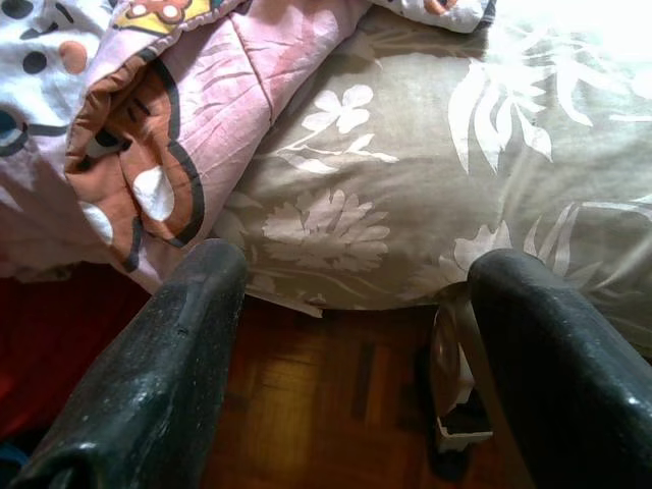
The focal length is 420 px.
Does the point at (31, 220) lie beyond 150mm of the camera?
yes

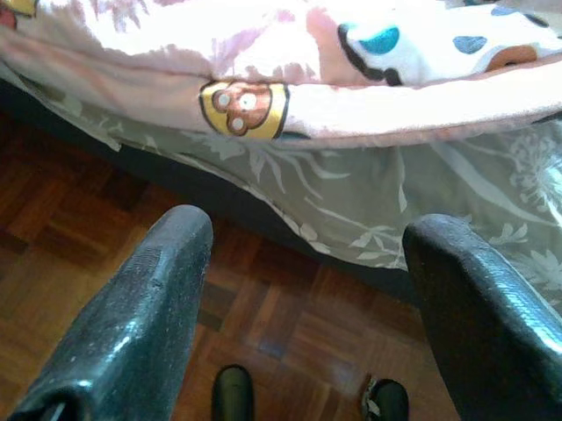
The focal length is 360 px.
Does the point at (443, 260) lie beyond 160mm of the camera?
no

